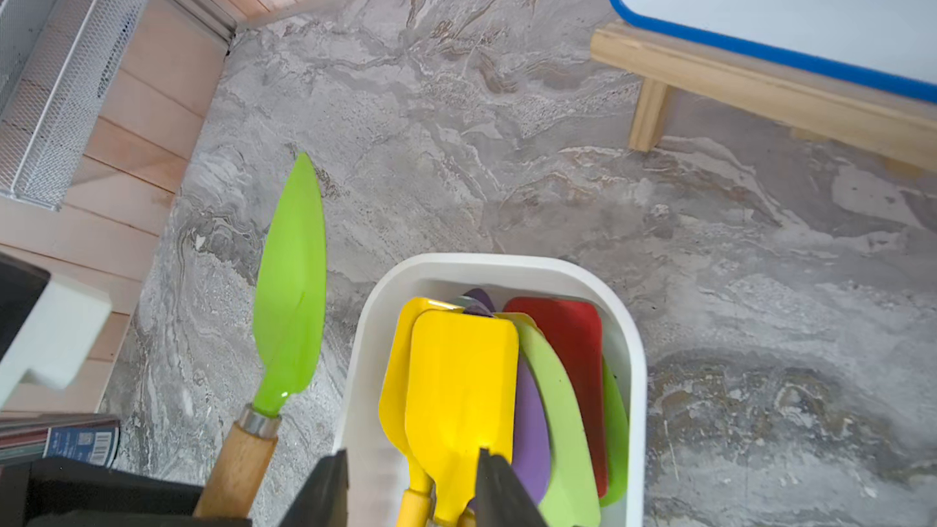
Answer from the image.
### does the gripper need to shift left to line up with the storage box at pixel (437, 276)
No

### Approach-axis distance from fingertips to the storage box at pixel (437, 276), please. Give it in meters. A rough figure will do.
Roughly 0.18 meters

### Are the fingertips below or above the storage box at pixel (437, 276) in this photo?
Below

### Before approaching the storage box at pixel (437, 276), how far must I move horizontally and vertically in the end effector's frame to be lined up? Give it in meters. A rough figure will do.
0.01 meters right, then 0.06 meters down

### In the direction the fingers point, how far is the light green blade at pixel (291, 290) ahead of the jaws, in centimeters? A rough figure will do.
Roughly 10 centimeters

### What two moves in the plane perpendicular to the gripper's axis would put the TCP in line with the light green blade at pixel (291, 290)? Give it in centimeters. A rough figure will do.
6 centimeters left, then 2 centimeters down

